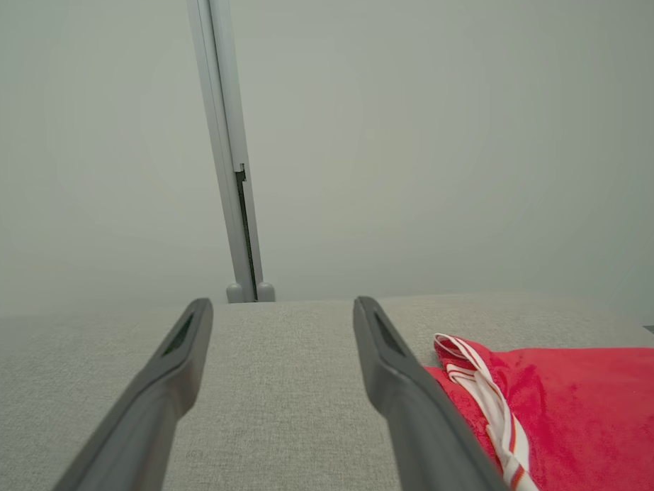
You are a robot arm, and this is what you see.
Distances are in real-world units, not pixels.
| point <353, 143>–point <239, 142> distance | 21 cm |
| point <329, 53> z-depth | 63 cm |
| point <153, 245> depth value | 71 cm |
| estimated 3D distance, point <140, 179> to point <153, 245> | 14 cm |
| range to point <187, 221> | 70 cm |
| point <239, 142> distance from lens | 67 cm |
